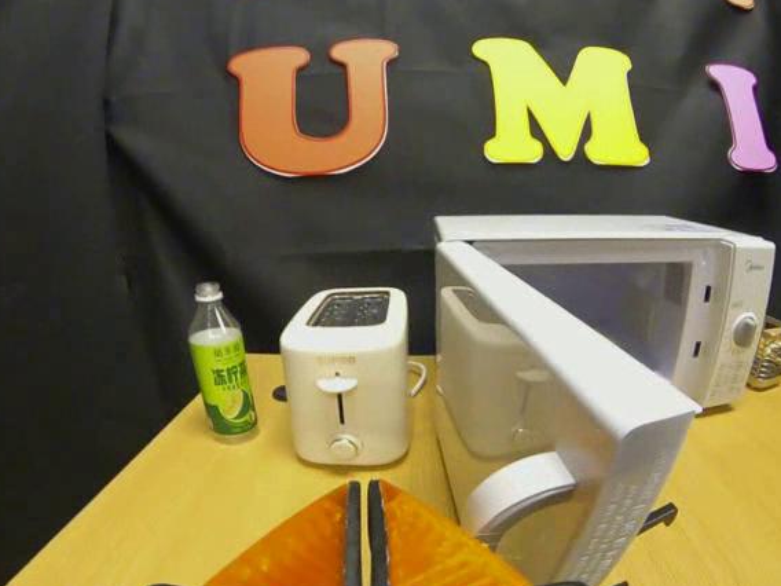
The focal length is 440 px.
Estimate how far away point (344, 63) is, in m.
0.676
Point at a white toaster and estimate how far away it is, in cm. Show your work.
Position in the image: (344, 374)
Endpoints: (284, 380), (407, 376)
Size in pixels = √((407 - 284)² + (380 - 376)²) = 123 px
Actual size ≈ 11.3 cm
Depth = focal length × actual size / size in pixels = 440 × 11.3 / 123 = 40.4 cm
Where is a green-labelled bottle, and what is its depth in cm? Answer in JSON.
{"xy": [220, 365], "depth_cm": 43.6}
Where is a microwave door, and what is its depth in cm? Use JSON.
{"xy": [586, 410], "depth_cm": 11.5}
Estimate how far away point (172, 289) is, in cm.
74.7
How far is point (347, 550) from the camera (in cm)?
9.6
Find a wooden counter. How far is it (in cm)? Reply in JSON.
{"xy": [146, 534], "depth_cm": 29.8}
